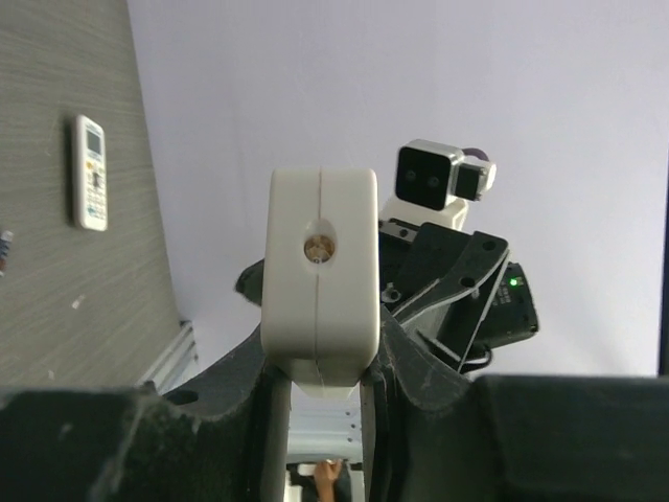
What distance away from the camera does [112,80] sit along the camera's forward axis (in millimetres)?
645

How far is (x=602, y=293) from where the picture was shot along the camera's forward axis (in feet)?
2.858

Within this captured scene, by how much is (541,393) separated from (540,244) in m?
0.897

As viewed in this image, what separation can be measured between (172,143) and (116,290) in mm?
306

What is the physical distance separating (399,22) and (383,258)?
596 millimetres

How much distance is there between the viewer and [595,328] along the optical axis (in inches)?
34.91

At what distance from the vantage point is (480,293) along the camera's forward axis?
264mm

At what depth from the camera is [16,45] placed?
0.452 meters

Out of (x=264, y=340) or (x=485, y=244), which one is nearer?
(x=264, y=340)

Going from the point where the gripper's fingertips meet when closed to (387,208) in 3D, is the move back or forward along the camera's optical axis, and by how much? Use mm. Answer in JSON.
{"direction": "forward", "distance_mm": 187}

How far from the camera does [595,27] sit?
2.507ft

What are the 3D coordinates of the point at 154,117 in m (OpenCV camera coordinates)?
(-0.309, -0.229, 0.777)

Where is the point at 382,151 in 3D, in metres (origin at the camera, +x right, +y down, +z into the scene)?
(0.086, -0.179, 0.807)

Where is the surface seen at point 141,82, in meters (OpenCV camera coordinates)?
(-0.321, -0.282, 0.753)

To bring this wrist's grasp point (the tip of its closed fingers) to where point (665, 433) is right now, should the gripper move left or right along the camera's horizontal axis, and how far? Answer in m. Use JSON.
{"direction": "right", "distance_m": 0.025}

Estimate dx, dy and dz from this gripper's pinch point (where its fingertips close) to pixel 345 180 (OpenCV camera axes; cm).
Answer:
(0.3, -3.1, -7.0)

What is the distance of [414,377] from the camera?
82mm

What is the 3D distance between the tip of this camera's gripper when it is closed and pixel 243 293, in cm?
10.6

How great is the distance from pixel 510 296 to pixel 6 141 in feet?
1.551

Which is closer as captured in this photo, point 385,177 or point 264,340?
point 264,340

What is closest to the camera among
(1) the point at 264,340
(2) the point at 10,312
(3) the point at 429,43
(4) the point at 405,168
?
(1) the point at 264,340

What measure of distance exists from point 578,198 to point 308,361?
88.9cm

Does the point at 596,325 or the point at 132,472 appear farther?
the point at 596,325

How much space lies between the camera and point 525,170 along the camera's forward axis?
818mm

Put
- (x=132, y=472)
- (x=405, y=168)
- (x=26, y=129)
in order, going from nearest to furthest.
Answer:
(x=132, y=472) < (x=405, y=168) < (x=26, y=129)

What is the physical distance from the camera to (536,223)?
84.0 centimetres

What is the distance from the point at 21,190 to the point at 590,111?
2.830 feet
